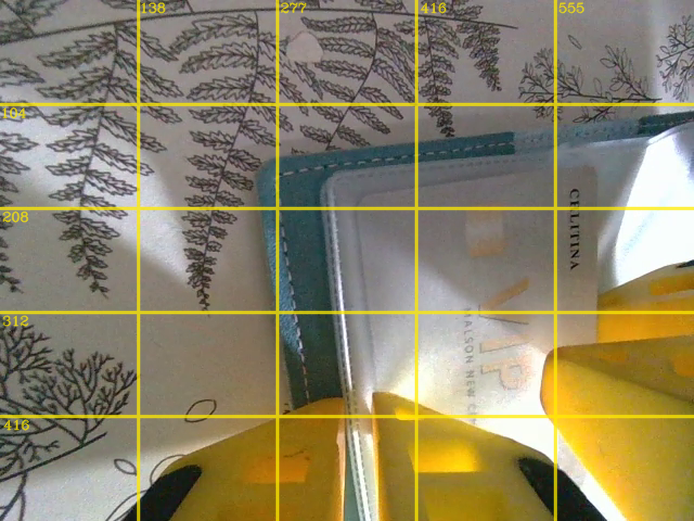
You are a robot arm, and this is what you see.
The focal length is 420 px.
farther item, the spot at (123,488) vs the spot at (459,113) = the spot at (459,113)
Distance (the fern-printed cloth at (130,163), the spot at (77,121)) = 1.0 cm
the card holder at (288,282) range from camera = 8.5 cm
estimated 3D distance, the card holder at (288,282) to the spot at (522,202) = 5.4 cm
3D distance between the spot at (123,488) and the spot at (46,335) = 3.3 cm
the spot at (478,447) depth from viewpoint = 6.7 cm
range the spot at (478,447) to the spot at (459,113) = 7.4 cm
